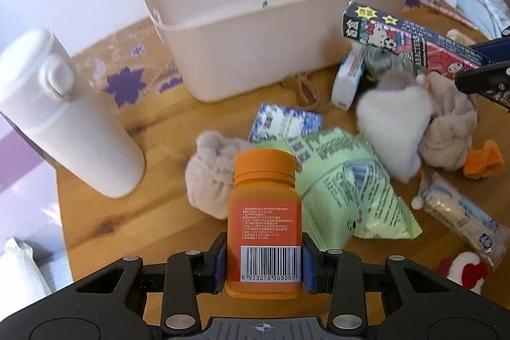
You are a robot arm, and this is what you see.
Taking the bottle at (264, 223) as the reference, is the fluffy white plush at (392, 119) farther or closer from the camera's point of view? farther
Would a person carrying the bottle over to the fluffy white plush have to move it toward the right or the left side of the photo? right
As the frame is displayed, does the fluffy white plush sit down or up from the bottle? up
In terms of width, is the bottle smaller than 1 cm? no
